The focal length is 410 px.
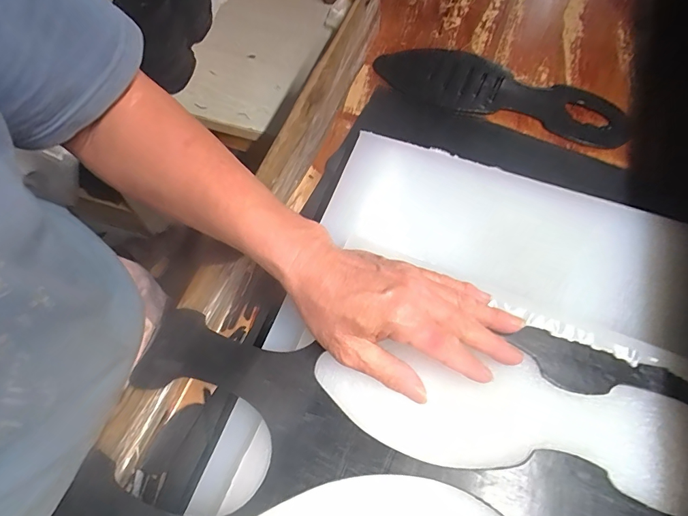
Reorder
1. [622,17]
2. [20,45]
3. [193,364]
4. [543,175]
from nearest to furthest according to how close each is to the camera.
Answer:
[20,45] < [193,364] < [543,175] < [622,17]

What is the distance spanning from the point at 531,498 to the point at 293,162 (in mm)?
340

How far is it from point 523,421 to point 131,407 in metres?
0.288

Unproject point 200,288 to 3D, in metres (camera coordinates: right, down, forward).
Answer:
(-0.124, 0.027, 0.356)

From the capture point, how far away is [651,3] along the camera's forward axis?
0.497 meters

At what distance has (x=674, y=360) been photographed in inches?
12.47

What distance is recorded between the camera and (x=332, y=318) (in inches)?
11.00

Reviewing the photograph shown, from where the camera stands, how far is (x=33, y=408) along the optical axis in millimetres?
222

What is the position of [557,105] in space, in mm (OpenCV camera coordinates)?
(251, -179, 484)

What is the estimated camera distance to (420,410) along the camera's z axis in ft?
0.952

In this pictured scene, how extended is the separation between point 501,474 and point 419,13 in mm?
557

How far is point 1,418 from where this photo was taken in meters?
0.203

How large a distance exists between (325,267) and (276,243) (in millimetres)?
39

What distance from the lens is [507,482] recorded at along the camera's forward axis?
0.888 ft

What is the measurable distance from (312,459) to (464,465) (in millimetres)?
102

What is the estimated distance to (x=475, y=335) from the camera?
0.292 m

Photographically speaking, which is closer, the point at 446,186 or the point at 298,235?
the point at 298,235

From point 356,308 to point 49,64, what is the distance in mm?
244

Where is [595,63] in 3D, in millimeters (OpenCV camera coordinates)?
(312, -242, 513)

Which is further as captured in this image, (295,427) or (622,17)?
(622,17)

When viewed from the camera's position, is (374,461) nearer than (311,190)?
Yes

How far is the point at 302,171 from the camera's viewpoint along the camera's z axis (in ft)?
1.416

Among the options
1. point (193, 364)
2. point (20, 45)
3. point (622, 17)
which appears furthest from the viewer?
point (622, 17)
